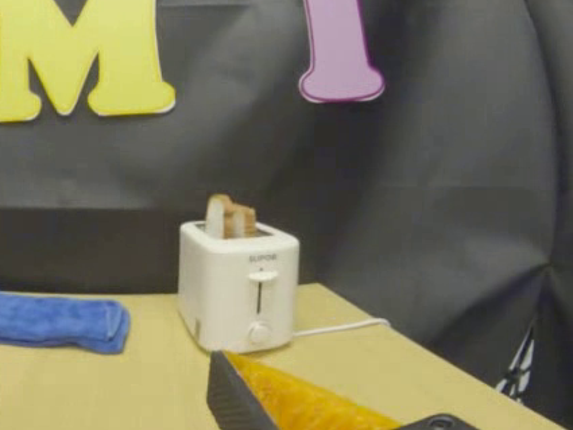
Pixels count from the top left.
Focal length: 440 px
Of the spot at (251,333) and the spot at (179,23), which sits deeper in the scene? Format: JSON

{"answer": "spot at (179,23)"}

Along the viewing direction, how far away is the spot at (405,7)? Report lengths in mm. Format: JSON

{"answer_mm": 696}

how far between the spot at (194,302) and the spot at (405,7)
Report lengths in mm. Format: JSON

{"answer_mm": 670}

Report the depth value at the spot at (194,302). Report lengths in mm. Format: JSON

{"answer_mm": 552}

Which is the more faraway one, the spot at (359,229) or the spot at (205,275)? Format: JSON

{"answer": "spot at (359,229)"}

From the camera's point of view, is the spot at (173,117) more than 400mm away? Format: JSON

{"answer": true}

